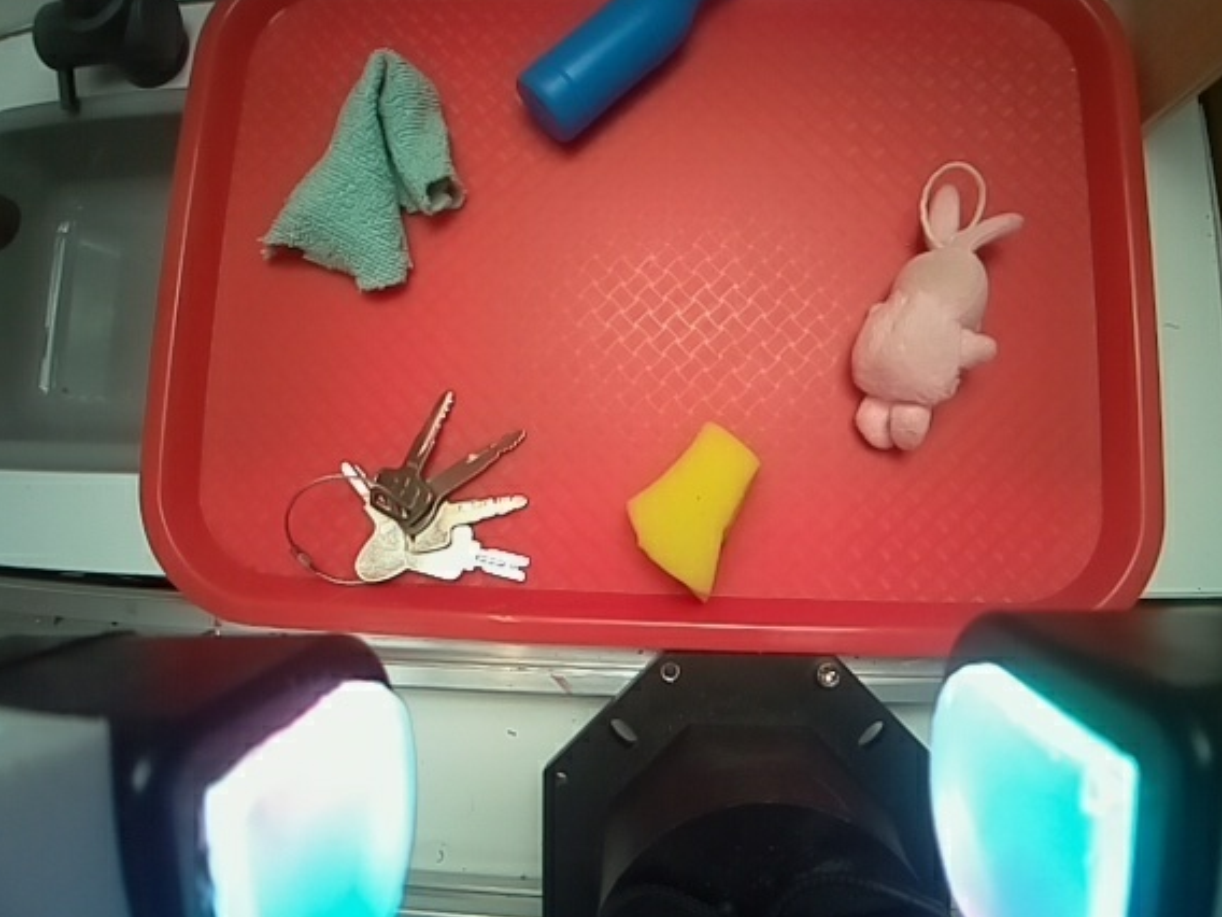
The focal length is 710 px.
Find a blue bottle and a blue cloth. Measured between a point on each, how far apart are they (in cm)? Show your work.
Blue bottle: pixel (612, 46), depth: about 29.6 cm
Blue cloth: pixel (371, 175), depth: about 30.4 cm
Offset in the image plane: about 11.7 cm
Depth offset = 30.4 - 29.6 = 0.8 cm
Total distance = sqrt(offset in the image plane^2 + depth offset^2) = sqrt(11.7^2 + 0.8^2) = 11.7 cm
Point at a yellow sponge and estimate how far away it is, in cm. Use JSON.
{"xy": [693, 509], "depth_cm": 28.4}
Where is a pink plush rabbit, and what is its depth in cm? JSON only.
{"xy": [928, 323], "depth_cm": 28.1}
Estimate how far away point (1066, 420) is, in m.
0.305
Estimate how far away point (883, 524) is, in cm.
30.1
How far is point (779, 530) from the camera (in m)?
0.301
